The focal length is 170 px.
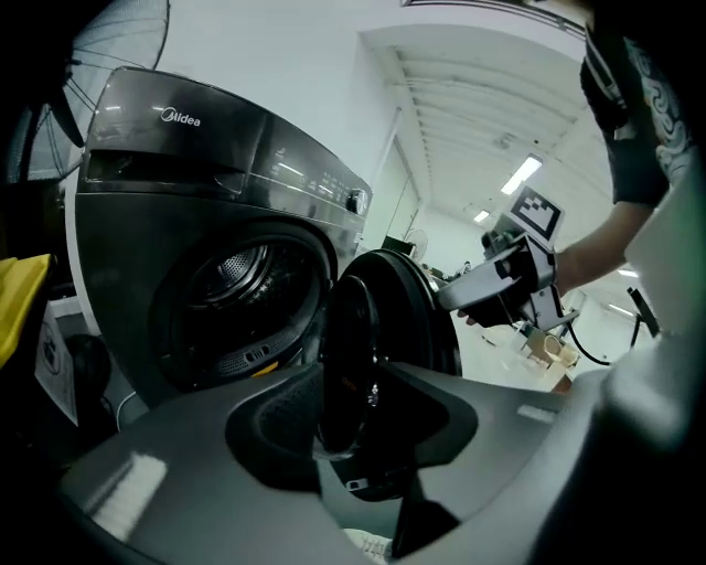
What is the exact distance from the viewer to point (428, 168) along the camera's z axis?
127.15 inches

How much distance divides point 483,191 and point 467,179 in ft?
1.635

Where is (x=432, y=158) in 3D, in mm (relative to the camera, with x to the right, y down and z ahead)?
(1655, -2556, 2765)

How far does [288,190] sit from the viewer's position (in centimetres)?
23.1

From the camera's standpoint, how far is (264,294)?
45.0 cm

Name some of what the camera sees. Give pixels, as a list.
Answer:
- drum [237,277]

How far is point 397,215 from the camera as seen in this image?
3728 millimetres

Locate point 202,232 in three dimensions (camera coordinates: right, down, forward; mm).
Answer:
(-185, -62, 159)

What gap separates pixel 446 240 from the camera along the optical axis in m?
4.816

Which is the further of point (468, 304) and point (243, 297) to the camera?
point (243, 297)

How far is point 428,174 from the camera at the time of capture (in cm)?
355.2

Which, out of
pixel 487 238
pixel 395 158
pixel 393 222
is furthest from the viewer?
pixel 393 222

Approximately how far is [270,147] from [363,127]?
1.724 m

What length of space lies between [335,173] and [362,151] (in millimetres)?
1613

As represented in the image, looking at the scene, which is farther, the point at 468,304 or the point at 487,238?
the point at 487,238

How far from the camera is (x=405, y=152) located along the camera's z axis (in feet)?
8.317

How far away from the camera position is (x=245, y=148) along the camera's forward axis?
0.152 metres

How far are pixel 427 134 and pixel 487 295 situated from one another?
133.72 inches
